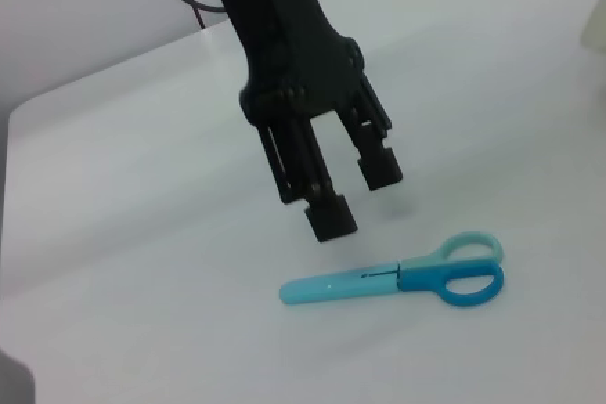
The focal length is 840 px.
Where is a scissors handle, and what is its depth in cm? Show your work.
Pixel: (432, 271)
Endpoints: (400, 269), (501, 269)
Size in the image = 501 − 400 = 101 px
Physical size ≈ 5.3 cm
Distance = focal length × physical size ÷ size in the image = 840 × 5.3 ÷ 101 = 44.1 cm
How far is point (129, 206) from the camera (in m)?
0.595
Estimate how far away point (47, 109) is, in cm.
78.9
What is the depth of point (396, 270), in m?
0.443
